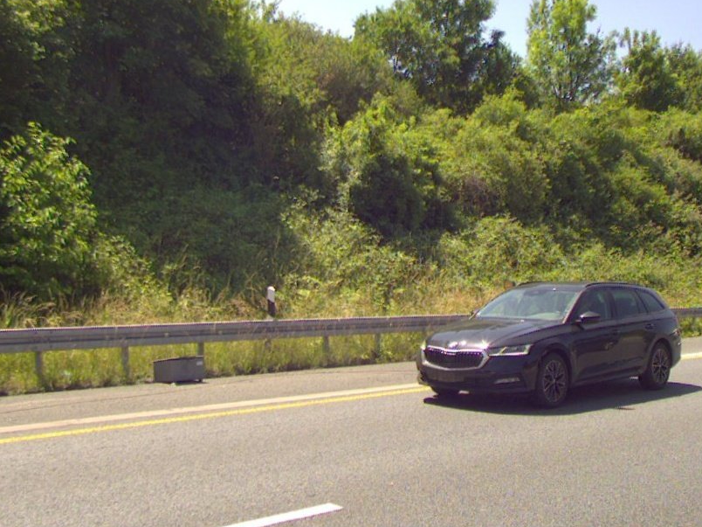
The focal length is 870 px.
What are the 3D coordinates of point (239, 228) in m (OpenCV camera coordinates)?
(-2.60, -0.79, 20.15)

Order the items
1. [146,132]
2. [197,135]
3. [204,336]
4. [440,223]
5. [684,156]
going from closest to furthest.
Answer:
[204,336] < [146,132] < [197,135] < [440,223] < [684,156]

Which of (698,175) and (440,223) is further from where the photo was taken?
(698,175)

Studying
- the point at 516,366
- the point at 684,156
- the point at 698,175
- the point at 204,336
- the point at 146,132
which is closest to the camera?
the point at 516,366

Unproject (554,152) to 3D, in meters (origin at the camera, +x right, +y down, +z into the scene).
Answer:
(7.46, -3.88, 31.86)

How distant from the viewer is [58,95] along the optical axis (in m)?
22.5

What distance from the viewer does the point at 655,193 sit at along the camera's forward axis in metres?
34.3

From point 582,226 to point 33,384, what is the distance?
22772mm

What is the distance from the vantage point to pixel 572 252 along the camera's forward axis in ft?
94.3

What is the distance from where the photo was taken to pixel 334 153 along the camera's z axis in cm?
2414

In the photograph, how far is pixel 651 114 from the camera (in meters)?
46.7

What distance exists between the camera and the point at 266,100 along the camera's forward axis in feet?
79.2

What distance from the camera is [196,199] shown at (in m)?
20.3

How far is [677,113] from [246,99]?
1112 inches

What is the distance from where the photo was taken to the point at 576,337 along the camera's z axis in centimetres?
1048

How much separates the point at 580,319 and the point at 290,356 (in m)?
5.40

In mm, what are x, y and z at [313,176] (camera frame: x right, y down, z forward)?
(-1027, -2258, 23619)

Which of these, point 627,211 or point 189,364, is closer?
point 189,364

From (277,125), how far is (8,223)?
35.1 feet

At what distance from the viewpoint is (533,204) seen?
2944 cm

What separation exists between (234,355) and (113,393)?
318cm

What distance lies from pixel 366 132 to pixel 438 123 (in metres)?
7.49

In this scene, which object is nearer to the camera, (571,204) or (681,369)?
(681,369)
